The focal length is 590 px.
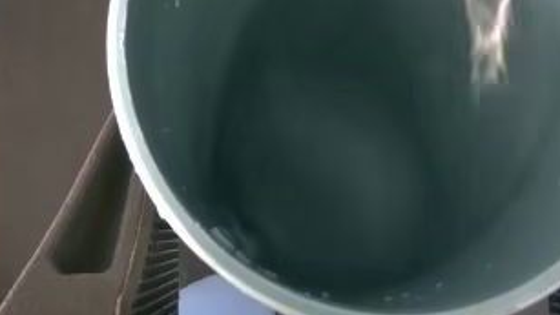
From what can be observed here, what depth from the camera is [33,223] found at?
1.796 ft

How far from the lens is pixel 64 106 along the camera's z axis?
438mm

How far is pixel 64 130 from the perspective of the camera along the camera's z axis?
0.451 meters

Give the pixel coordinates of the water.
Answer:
(487, 15)

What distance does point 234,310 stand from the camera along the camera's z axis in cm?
36.3

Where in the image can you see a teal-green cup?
(323, 139)
